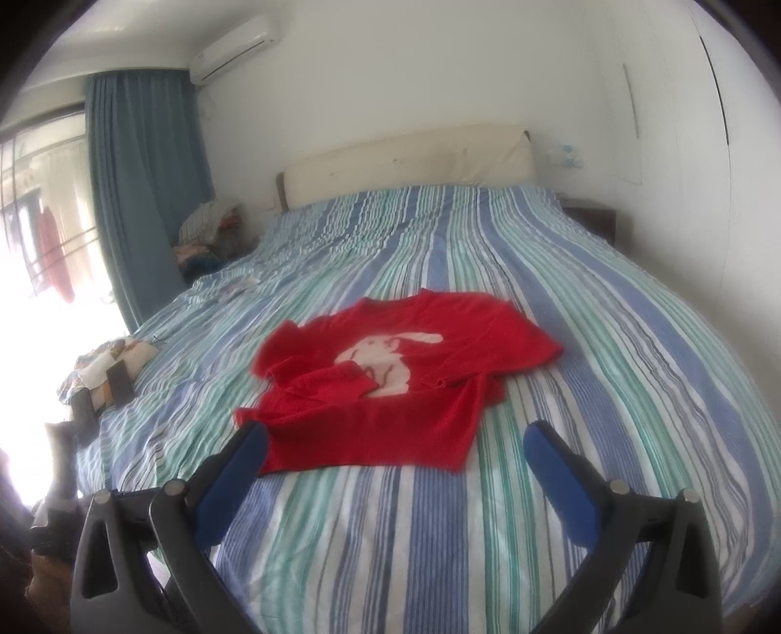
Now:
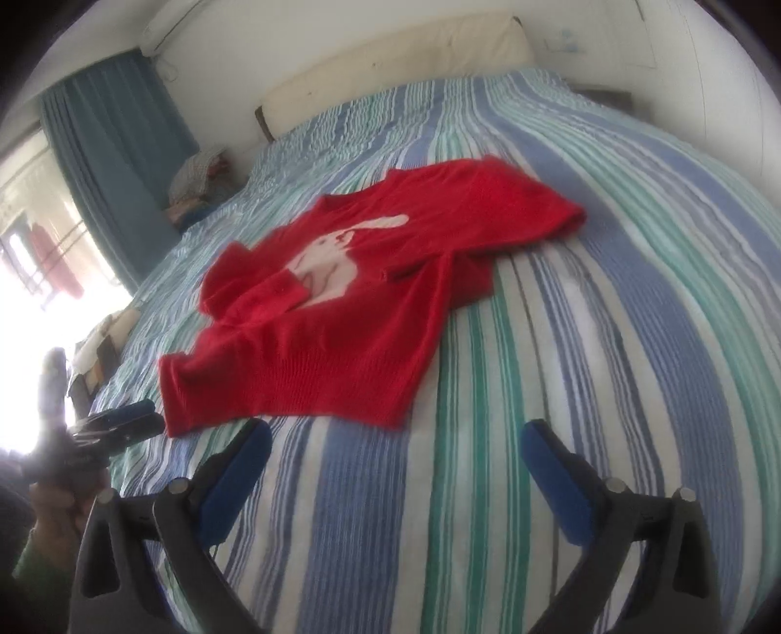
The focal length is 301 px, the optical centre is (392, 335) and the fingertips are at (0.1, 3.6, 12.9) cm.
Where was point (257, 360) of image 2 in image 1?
[348, 427]
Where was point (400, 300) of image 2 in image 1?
[454, 401]
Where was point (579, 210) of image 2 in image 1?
[560, 348]
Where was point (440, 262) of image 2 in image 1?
[478, 380]
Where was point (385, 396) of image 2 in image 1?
[451, 453]
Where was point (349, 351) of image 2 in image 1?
[421, 428]
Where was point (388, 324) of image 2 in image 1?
[446, 414]
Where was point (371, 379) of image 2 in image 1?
[440, 444]
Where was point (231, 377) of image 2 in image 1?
[321, 437]
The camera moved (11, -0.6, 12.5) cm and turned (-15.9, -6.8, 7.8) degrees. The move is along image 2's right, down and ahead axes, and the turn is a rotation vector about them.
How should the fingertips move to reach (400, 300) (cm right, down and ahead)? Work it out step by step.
Match in image 1: (454, 401)
Lens distortion: small
With the camera's turn undone = (454, 401) rotated by (15.9, 6.8, -7.8) degrees = (494, 306)
Parallax in x = 494 − 400 = 94 px
Pixels from centre = 494 − 392 = 102 px
Depth = (focal length × move right − pixels from centre × move ahead) / parallax = (301 × 11 − 102 × 12.5) / 94 = (3311 − 1275) / 94 = 2036 / 94 = 21.7 cm
Right of the camera = (x − centre x) × depth / focal length = (400 − 392) × 21.7 / 301 = 0.6 cm
Down from the camera = (y − centre y) × depth / focal length = (300 − 335) × 21.7 / 301 = -2.5 cm
From the fingertips = (right, down, depth) − fingertips = (0.6, -2.5, 21.7) − (0.1, 3.6, 12.9) = (0.5, -6.1, 8.8) cm
Between the fingers? no
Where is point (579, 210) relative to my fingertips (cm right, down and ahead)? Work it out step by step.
Match in image 1: (560, 348)
Lens distortion: too large to triangulate
Depth by eye ≈ 20.6 cm
Right of the camera ≈ 16.1 cm
Down from the camera ≈ -10.7 cm
From the fingertips = (right, down, depth) − fingertips = (16.1, -10.7, 20.6) − (0.1, 3.6, 12.9) = (16.0, -14.3, 7.7) cm
Between the fingers? no
